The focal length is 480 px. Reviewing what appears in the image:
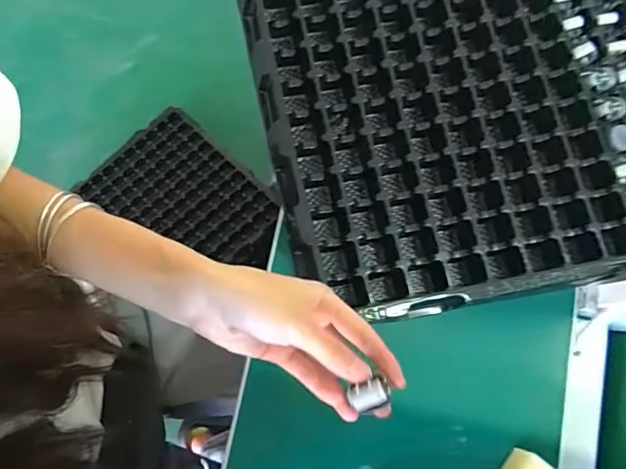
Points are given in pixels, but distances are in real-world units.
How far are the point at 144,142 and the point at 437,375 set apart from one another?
881 millimetres

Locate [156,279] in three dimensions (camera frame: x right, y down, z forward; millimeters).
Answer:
(-104, 29, 299)

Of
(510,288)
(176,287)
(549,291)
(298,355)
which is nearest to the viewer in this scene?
(176,287)

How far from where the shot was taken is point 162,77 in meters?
1.254

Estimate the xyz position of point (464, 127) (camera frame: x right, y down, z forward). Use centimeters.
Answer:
(14.2, -10.3, 50.5)

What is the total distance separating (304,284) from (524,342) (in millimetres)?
273

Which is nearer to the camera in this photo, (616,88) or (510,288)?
(510,288)

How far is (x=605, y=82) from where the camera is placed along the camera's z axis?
1.784 feet

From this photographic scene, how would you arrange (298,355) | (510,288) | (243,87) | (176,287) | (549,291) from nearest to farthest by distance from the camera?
(176,287)
(298,355)
(510,288)
(549,291)
(243,87)

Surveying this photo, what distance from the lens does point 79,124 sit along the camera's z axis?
3.908ft

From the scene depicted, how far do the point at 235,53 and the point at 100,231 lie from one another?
1.078 meters

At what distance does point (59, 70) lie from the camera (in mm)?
1238

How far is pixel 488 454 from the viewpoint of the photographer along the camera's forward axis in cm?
44.3

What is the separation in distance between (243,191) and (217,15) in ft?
1.919

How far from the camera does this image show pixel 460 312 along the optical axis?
1.618 ft

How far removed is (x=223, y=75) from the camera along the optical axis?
125.5cm

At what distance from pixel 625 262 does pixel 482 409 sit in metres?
0.185

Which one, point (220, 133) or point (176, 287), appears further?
point (220, 133)

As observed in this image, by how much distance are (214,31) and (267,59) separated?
94.7cm

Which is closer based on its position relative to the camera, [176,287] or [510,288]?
[176,287]

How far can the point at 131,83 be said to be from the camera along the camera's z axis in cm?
123.3

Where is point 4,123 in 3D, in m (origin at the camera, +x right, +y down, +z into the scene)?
(-0.200, -0.073, 0.285)

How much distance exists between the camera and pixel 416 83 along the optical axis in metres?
0.510
